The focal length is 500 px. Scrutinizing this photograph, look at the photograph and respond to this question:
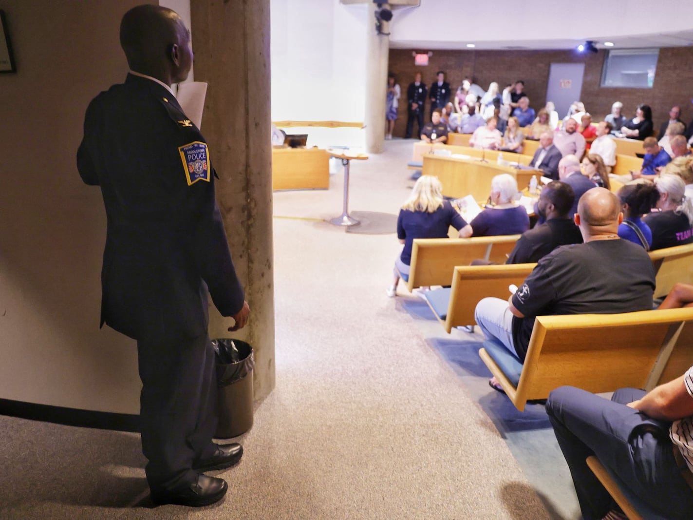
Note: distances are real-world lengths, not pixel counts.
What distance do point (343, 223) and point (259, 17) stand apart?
4062 millimetres

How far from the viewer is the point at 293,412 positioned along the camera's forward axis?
257cm

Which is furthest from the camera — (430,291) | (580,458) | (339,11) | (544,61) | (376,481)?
(544,61)

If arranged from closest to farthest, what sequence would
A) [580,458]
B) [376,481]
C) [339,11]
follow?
1. [580,458]
2. [376,481]
3. [339,11]

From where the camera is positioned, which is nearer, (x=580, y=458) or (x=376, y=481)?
(x=580, y=458)

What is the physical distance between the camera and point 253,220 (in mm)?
2379

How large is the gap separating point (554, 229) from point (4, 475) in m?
2.98

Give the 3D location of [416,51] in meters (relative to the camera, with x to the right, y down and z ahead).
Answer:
(2.09, -6.25, 15.07)

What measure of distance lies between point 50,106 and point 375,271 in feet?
10.4

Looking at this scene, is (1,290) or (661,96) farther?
(661,96)

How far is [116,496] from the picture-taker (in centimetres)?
198

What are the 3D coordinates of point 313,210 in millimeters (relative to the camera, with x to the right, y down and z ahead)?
(-456, -676, 6859)

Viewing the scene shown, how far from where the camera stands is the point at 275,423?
2.48m

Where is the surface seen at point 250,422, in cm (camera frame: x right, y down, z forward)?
(-47, 78, 240)

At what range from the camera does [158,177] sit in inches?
62.2

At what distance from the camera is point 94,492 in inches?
78.8

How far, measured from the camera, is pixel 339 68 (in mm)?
11328

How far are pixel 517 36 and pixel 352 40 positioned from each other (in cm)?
367

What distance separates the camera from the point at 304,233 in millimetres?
5799

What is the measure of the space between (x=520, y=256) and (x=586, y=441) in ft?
4.63

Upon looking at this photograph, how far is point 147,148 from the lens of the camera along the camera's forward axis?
157cm

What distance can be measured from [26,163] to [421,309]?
278cm
